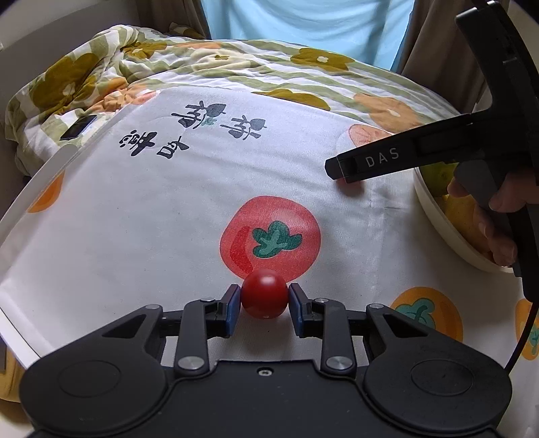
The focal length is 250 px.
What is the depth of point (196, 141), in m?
0.264
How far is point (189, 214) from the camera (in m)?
0.208
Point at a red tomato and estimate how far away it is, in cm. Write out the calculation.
Position in the image: (264, 291)
Edges: (264, 269), (264, 318)
Span in pixels = 318 - 269 = 49 px
True span ~ 3.0 cm
Depth = focal length * true span / span in pixels = 250 * 3.0 / 49 = 15.3 cm
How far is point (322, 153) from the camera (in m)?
0.265
